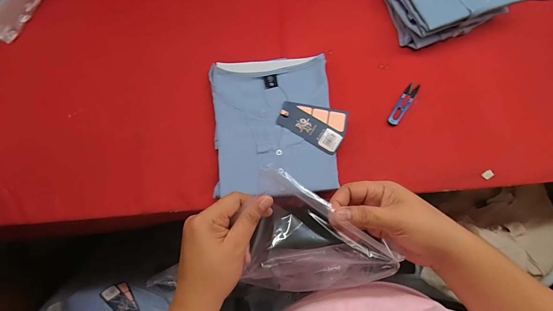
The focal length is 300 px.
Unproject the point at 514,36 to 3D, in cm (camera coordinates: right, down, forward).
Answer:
(51.1, -25.6, 64.9)

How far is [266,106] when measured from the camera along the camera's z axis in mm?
557

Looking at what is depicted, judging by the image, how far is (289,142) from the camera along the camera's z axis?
0.539 m

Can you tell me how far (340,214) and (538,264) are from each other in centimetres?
68.6

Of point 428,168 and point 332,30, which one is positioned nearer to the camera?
point 428,168

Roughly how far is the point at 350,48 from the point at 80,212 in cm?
59.8

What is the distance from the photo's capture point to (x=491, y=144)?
0.573 m

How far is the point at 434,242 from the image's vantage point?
0.309 m

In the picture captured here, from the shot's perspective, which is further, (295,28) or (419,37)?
(295,28)

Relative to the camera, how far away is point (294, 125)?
0.547 metres

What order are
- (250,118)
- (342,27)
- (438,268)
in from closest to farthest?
(438,268) < (250,118) < (342,27)

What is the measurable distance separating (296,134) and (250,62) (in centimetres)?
17.3

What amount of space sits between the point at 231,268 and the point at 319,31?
1.656 feet

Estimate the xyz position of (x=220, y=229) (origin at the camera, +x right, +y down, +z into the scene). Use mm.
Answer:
(-57, 77, 312)

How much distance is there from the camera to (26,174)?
574 mm

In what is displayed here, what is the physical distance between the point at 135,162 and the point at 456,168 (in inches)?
24.06

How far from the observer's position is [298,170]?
0.531 meters

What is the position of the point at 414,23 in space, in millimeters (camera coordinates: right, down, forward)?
(261, -249, 569)

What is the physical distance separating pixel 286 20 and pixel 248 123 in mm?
251

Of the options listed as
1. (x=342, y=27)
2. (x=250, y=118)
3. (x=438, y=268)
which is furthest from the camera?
(x=342, y=27)

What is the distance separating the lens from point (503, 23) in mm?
625

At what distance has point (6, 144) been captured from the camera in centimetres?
58.3

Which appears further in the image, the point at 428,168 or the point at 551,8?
the point at 551,8
